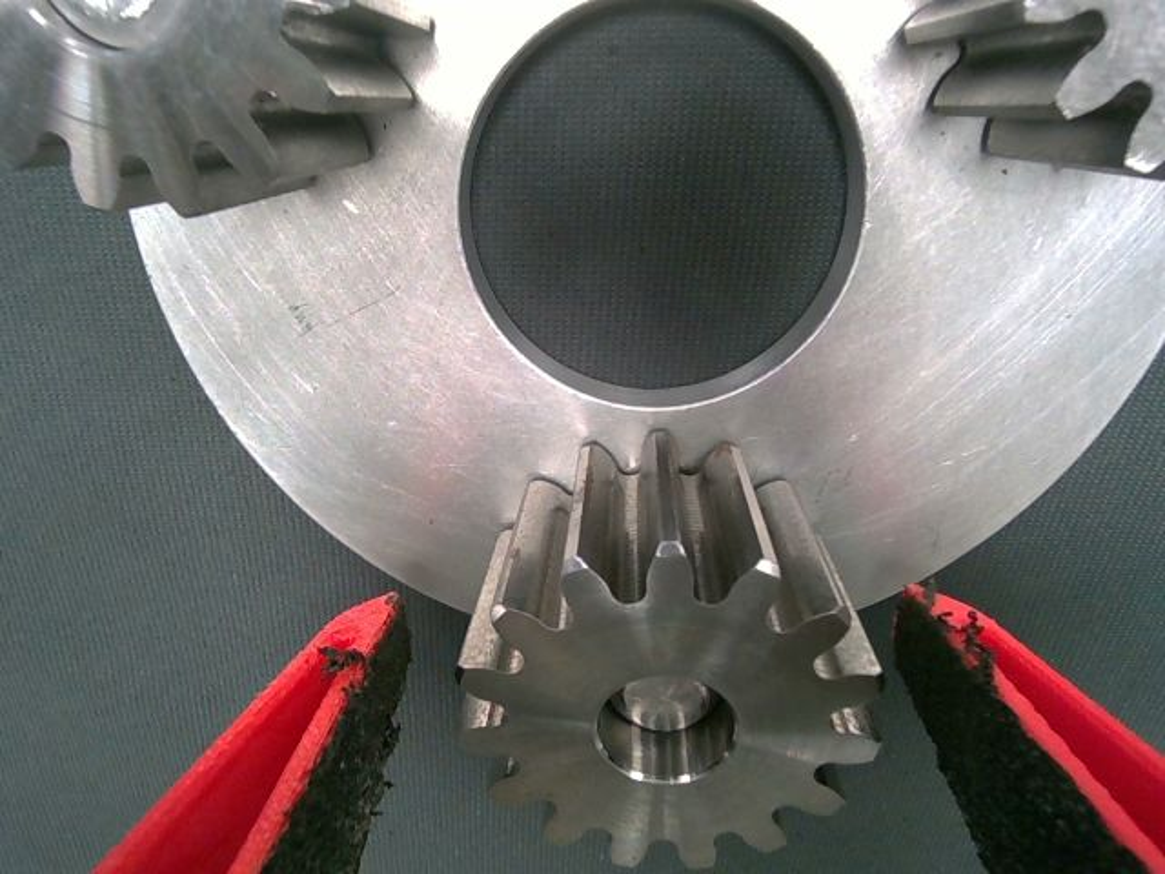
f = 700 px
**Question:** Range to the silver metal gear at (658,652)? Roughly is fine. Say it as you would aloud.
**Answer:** Eight centimetres.

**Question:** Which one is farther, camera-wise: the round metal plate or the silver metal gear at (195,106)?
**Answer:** The round metal plate.

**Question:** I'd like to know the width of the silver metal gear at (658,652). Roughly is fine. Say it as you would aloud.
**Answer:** Five centimetres.

